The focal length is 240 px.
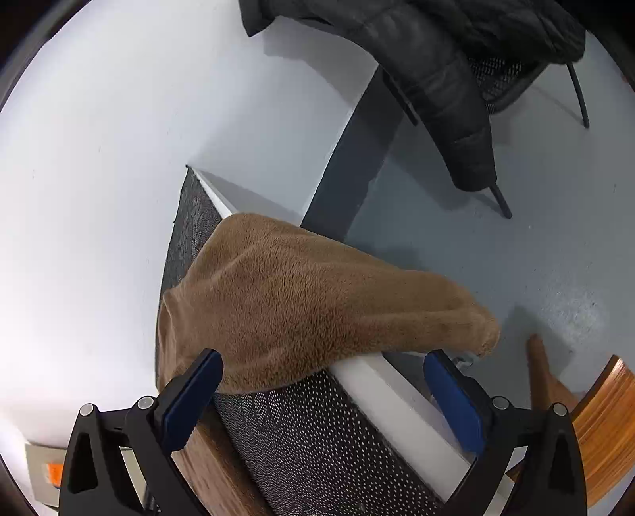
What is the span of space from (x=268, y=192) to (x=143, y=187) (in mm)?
374

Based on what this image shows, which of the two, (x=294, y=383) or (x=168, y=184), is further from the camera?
(x=168, y=184)

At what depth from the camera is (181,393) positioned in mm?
70

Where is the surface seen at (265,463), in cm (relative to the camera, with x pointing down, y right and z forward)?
(15.9, -4.7, 15.5)

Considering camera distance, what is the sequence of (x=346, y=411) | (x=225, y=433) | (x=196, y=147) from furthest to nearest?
(x=196, y=147)
(x=225, y=433)
(x=346, y=411)

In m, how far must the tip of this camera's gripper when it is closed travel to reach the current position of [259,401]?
0.08

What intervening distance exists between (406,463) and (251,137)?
701 millimetres

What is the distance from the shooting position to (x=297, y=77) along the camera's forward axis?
0.50 m

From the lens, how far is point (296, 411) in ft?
0.43

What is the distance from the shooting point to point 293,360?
0.12 meters

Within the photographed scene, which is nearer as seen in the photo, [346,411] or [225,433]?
[346,411]

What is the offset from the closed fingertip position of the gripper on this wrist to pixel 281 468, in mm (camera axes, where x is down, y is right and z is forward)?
(109, -31, 9)

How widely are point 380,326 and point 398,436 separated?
0.05m

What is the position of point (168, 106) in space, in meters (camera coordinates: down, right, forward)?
(-0.402, -0.366, 0.393)

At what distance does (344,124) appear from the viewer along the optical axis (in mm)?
674

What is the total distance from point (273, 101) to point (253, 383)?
66.2cm

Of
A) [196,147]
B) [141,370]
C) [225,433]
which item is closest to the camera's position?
[225,433]

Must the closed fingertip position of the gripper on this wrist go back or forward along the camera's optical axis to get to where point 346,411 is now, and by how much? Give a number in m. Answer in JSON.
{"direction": "back", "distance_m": 0.025}

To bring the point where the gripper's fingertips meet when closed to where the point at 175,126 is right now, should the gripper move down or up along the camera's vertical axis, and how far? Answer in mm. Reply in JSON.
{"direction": "up", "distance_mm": 400}

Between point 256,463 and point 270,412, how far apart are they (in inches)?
3.20

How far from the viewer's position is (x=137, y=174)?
1.482 feet

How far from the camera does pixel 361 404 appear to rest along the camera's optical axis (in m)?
0.10

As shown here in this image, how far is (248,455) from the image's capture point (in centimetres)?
17.9

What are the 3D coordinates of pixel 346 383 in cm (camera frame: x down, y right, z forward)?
(5.1, 1.2, 10.7)

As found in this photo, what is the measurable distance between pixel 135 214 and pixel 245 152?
0.35 metres

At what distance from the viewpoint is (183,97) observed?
15.65 inches

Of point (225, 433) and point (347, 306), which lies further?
point (225, 433)
